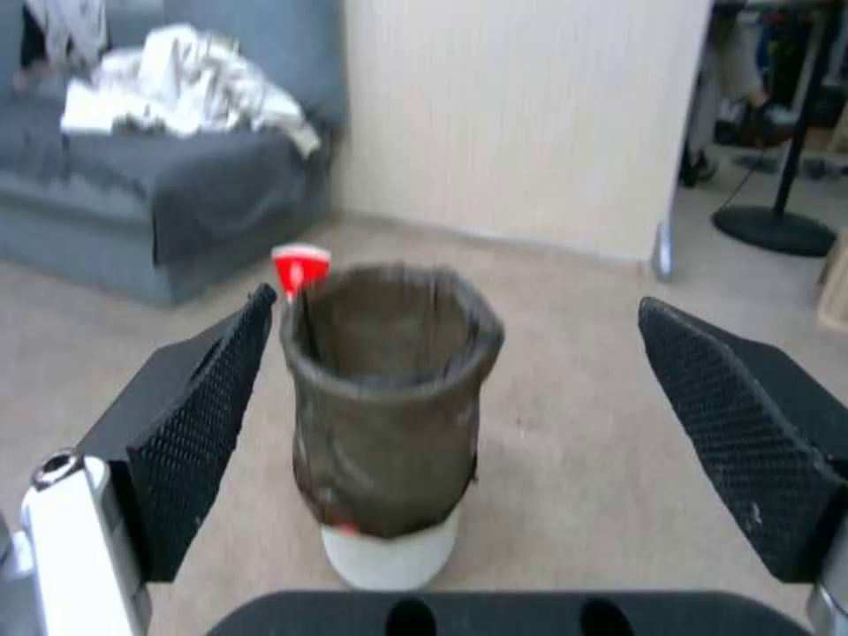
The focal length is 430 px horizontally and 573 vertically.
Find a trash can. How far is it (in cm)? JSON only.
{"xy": [393, 345], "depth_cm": 65.8}
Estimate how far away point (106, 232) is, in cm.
103.9
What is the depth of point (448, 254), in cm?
144.1
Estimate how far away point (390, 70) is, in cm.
149.8
